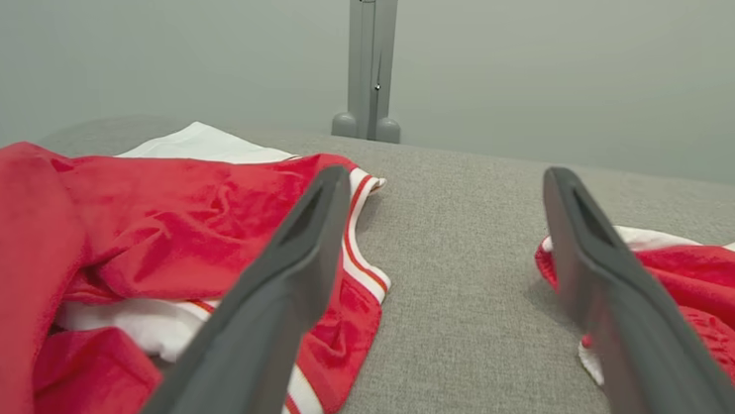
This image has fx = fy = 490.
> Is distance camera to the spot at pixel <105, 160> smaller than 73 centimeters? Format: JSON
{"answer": true}
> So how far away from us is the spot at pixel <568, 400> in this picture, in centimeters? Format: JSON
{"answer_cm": 22.0}
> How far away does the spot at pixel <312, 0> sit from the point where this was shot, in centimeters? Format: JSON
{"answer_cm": 64.6}
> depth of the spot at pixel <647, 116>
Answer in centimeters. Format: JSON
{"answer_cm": 67.1}
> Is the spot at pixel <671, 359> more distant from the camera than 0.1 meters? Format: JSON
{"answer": false}
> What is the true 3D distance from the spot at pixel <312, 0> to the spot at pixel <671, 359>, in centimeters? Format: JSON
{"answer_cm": 66.7}
